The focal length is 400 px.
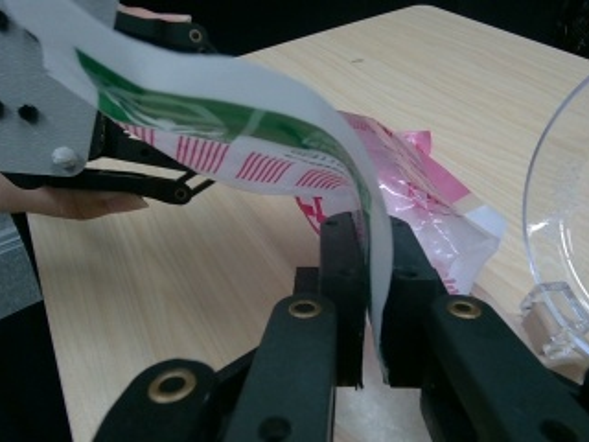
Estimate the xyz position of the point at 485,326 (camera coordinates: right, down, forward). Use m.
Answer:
(0.032, 0.018, 0.065)

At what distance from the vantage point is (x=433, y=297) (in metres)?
0.075

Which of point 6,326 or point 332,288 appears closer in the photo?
point 332,288

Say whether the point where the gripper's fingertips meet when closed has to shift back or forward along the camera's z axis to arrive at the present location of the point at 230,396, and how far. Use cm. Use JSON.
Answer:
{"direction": "back", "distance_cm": 4.6}

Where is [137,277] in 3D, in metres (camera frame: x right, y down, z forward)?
(-0.106, 0.038, 0.280)

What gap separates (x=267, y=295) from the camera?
0.848 ft

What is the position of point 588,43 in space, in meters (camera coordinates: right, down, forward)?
(1.207, -0.732, 1.539)

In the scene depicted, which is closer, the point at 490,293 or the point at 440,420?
the point at 440,420

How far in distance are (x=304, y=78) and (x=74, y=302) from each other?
33.3 centimetres

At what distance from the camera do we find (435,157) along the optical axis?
34.1 centimetres

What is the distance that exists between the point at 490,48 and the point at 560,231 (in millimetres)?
460

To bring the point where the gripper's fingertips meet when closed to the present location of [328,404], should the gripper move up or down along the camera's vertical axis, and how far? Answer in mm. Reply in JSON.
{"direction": "down", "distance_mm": 17}

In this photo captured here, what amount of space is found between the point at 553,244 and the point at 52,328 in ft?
0.904

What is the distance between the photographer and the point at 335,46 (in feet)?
1.722

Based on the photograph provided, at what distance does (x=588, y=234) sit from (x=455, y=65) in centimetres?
28.0

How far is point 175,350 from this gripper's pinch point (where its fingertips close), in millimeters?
168

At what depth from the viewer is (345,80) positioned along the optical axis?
1.497 feet

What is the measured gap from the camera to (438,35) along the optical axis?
52.8cm

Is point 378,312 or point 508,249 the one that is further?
point 508,249

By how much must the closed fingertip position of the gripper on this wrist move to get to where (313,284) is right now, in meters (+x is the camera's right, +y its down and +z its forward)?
(-0.014, 0.008, -0.023)

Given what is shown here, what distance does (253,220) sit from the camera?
1.012 ft

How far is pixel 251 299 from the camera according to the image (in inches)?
10.14

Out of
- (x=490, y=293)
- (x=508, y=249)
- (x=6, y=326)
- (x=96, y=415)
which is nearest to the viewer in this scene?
(x=96, y=415)

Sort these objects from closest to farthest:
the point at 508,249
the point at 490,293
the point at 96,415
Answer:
the point at 96,415 → the point at 490,293 → the point at 508,249

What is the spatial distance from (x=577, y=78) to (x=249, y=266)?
1.385ft

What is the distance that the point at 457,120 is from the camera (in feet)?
1.244

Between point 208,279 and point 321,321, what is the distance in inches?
8.43
